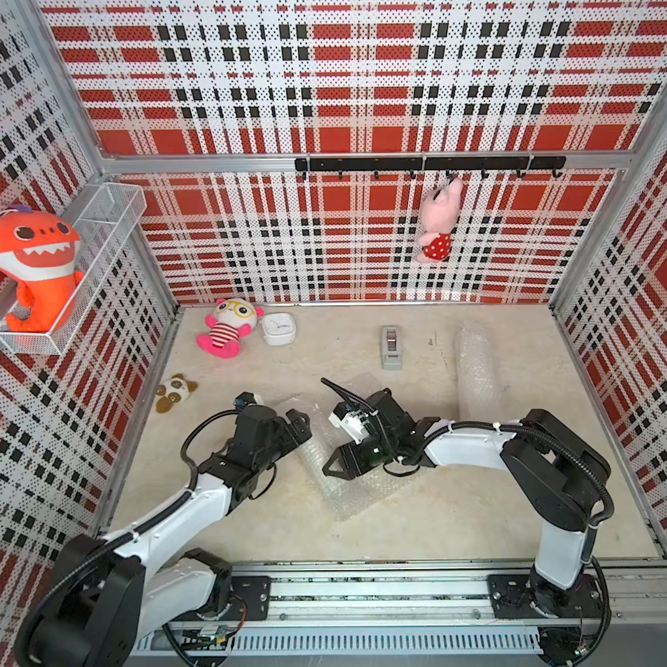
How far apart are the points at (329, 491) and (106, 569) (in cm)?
44.6
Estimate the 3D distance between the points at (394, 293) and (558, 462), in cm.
83.1
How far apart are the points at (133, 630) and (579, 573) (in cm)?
63.2
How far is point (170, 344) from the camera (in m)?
1.18
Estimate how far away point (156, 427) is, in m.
0.99
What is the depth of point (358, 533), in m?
0.83
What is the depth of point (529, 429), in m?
0.55
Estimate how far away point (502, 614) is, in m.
0.73
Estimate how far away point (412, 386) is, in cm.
105.5
